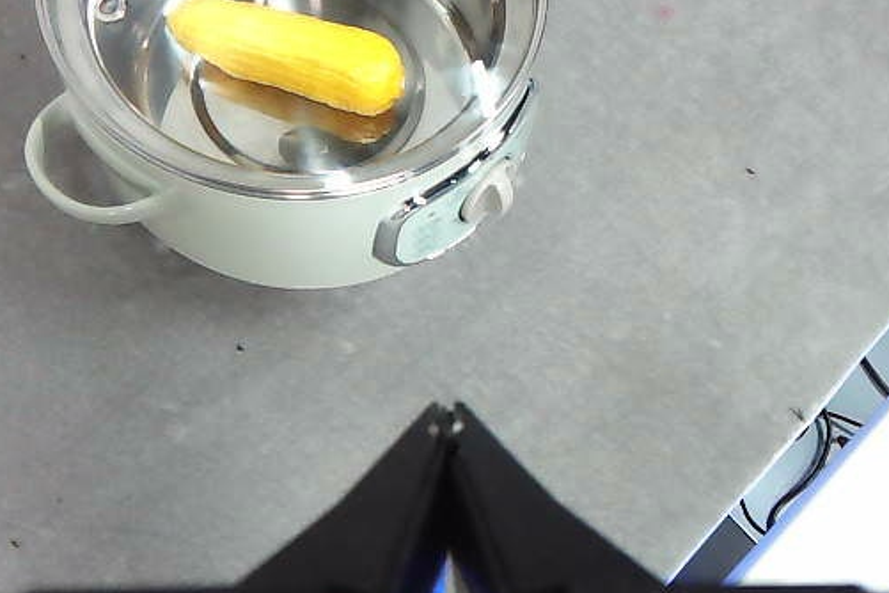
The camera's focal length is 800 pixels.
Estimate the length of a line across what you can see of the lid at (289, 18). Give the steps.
Actual size ≈ 23.3 cm
Edge pixels: (41, 18), (543, 18)
Size in pixels = 543 - 41 = 502 px
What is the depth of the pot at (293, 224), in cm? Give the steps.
Actual size ≈ 21.7 cm
Edge pixels: (54, 64), (531, 64)
Size in pixels = 531 - 54 = 477 px
Depth = focal length * actual size / size in pixels = 800 * 21.7 / 477 = 36.4 cm
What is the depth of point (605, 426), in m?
0.47
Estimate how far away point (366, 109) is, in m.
0.45
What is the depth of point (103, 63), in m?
0.37
